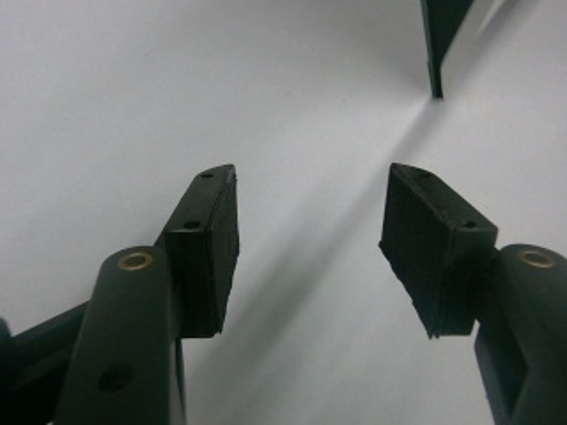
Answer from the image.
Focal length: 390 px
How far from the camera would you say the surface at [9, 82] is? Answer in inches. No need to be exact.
6
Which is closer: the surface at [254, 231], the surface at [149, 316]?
surface at [149, 316]
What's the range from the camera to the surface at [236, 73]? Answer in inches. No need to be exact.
7
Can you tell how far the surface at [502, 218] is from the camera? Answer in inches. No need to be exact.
6
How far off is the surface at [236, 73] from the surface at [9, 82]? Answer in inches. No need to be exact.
4
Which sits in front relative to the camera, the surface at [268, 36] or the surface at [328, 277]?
surface at [328, 277]
